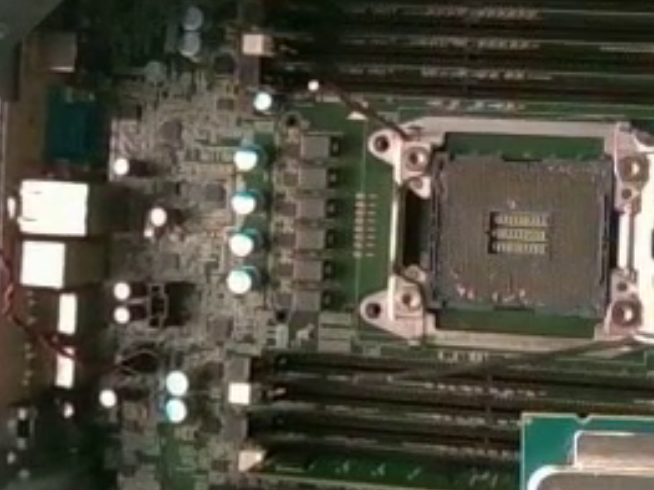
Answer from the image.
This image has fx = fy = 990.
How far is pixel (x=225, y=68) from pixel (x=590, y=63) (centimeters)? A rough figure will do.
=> It comes to 12 centimeters.
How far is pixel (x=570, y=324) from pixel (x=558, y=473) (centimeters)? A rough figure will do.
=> It comes to 17 centimeters.
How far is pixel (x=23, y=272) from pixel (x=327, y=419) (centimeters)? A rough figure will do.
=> It comes to 11 centimeters.
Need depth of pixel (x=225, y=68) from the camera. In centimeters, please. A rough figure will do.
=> Depth: 34 centimeters.
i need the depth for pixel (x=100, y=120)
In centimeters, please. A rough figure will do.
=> Approximately 35 centimeters.
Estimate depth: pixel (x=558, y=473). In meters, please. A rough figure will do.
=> The camera is 0.15 meters from pixel (x=558, y=473).
